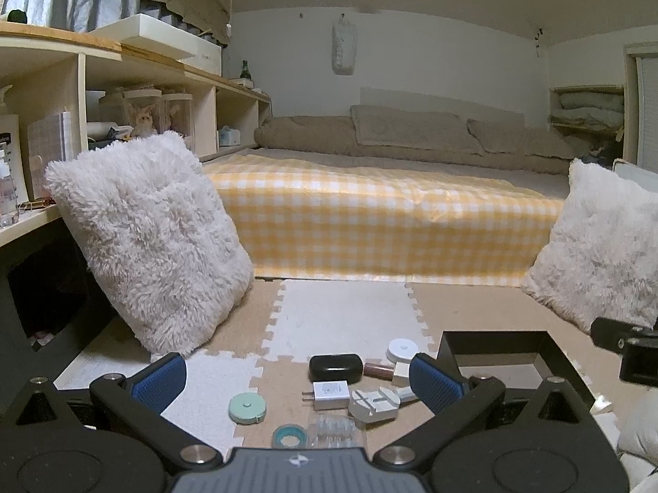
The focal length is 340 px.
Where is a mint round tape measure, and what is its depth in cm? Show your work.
Position in the image: (247, 407)
Opposite edges: (228, 408), (266, 408)
Size in the image = 266 - 228 = 38 px
Actual size ~ 4.8 cm
Distance from the camera = focal length * actual size / size in the image = 340 * 4.8 / 38 = 42.9 cm
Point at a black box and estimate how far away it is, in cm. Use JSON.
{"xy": [521, 358], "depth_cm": 45.7}
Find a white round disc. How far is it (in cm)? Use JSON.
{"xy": [400, 350], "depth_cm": 51.1}
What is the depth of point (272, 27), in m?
1.70
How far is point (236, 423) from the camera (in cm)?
39.9
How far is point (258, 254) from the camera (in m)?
0.78
